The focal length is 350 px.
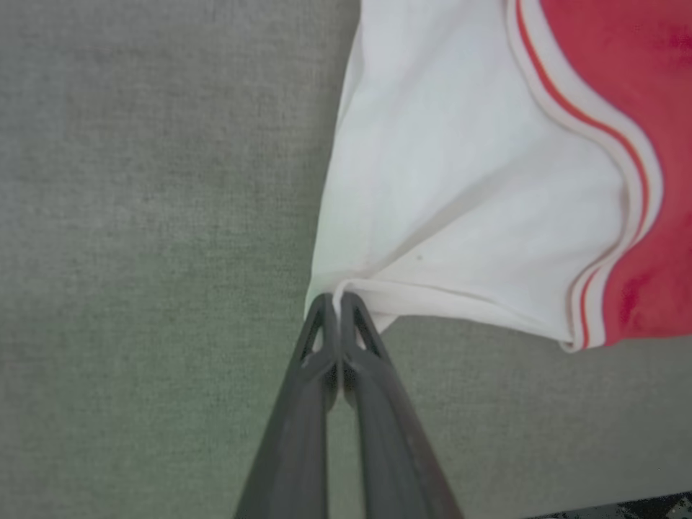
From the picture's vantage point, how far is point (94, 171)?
10.7cm

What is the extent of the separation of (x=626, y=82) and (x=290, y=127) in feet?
0.39

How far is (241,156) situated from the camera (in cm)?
11.2

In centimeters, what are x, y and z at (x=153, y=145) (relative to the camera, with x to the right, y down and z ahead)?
(-6.0, -3.6, 10.8)

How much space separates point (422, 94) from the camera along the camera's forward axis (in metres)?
0.11

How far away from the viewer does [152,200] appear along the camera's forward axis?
10.9 cm

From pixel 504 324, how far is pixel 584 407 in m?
0.05

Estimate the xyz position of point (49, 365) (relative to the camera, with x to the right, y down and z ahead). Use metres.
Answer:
(-0.094, 0.034, 0.109)

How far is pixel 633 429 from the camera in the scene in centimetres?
14.2

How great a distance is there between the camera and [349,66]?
0.11m

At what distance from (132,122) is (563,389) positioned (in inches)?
6.97

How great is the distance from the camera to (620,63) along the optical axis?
121 mm

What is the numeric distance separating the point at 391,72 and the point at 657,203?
0.11 meters

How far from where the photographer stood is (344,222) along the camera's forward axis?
0.11m

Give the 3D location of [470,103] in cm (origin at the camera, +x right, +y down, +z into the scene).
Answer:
(4.1, -5.1, 11.5)

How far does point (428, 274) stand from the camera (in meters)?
0.12

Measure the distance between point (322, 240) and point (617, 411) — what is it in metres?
0.14

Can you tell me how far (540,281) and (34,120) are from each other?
0.17 m
